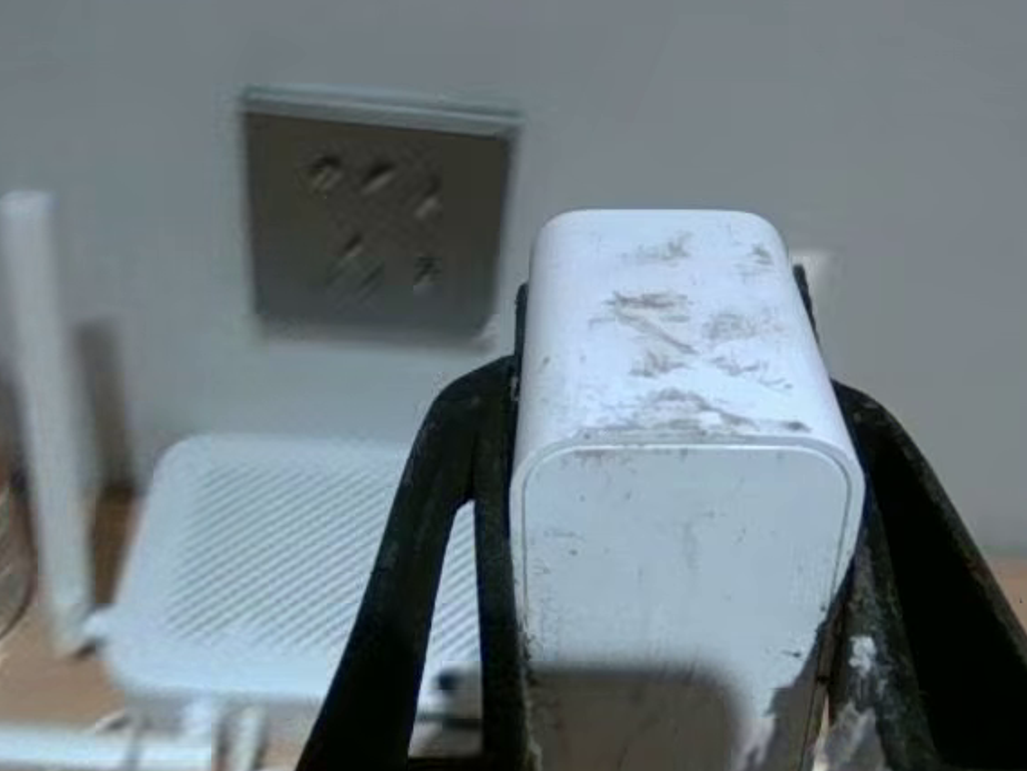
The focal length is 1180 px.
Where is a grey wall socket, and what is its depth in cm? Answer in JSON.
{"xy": [372, 213], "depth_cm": 40.4}
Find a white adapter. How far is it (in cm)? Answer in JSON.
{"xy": [675, 517], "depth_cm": 9.6}
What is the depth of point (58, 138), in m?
0.390
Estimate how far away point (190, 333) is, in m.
0.452
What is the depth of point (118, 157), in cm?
39.6
